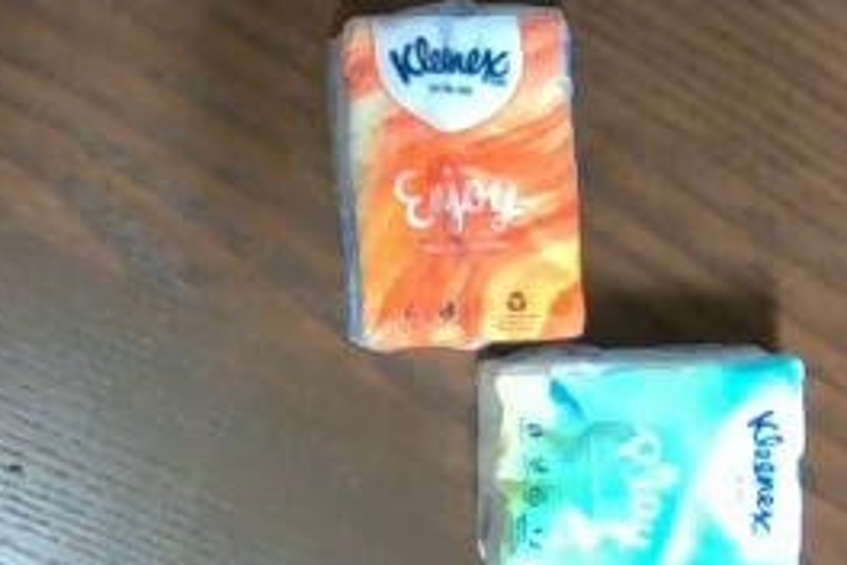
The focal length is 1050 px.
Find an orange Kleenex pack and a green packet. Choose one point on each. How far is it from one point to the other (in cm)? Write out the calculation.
Orange Kleenex pack: pixel (447, 72), depth ≈ 22.9 cm
Green packet: pixel (640, 441), depth ≈ 23.7 cm
Gap across the image ≈ 9.3 cm
Depth gap = 23.7 - 22.9 = 0.8 cm
Straight-line distance = √(gap across the image² + depth gap²) = √(9.3² + 0.8²) = 9.3 cm
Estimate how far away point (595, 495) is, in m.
0.236
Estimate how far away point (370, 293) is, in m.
0.231
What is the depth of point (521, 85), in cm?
23.3
